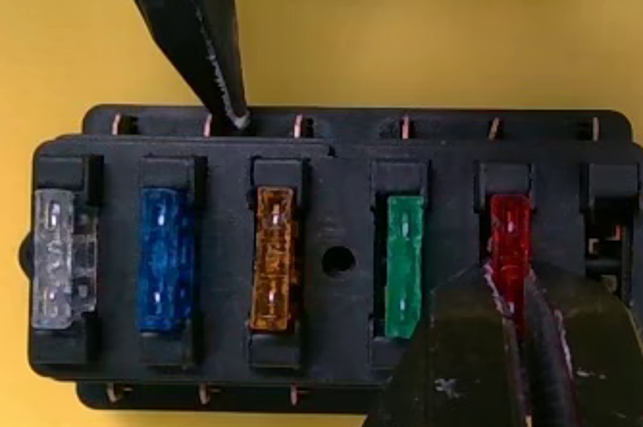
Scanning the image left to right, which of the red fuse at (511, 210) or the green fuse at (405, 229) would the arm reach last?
the red fuse
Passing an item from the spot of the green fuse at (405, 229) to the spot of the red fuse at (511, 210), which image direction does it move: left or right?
right
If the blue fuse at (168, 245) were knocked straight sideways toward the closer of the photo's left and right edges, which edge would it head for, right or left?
left
